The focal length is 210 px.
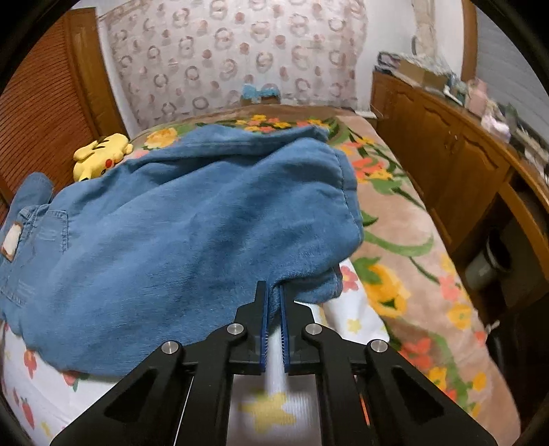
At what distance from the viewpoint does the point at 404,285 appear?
0.41m

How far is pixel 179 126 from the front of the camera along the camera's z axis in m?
1.09

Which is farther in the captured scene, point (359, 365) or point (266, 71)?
point (266, 71)

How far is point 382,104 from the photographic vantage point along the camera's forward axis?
1.38m

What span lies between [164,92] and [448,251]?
2.51 m

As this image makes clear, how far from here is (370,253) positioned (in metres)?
0.47

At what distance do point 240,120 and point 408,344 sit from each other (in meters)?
1.21

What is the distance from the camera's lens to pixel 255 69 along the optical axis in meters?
1.41

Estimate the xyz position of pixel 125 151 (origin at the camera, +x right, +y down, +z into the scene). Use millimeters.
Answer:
(-797, -468, 910)

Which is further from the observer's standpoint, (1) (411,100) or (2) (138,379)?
(1) (411,100)

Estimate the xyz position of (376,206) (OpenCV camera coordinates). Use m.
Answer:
(0.307, -0.090, 0.570)

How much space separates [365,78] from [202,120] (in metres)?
1.47

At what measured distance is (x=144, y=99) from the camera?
1.50 meters

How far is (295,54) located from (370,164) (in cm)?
137.8

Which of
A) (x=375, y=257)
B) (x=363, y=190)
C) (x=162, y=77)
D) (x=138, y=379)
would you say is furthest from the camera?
(x=162, y=77)

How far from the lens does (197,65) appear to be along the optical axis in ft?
4.36

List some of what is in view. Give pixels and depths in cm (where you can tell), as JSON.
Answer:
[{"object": "yellow plush toy", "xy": [100, 156], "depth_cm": 75.3}, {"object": "pants", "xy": [178, 226]}, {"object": "floral blanket", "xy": [405, 247], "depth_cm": 47.3}, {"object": "wooden cabinet", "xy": [456, 164]}]

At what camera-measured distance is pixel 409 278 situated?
0.42 metres
